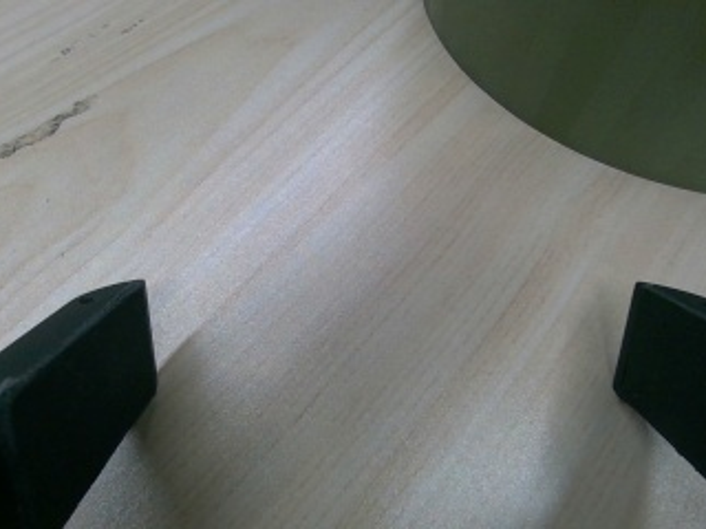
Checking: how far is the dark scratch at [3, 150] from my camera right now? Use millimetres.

121 mm from the camera.

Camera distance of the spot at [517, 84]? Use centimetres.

Somewhere near 12.3 cm.

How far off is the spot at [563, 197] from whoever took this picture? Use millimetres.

The spot at [563, 197] sits about 118 mm away.

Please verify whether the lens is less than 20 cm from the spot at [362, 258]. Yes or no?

Yes

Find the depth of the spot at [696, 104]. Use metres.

It's 0.100 m away.

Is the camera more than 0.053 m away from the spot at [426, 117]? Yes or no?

Yes

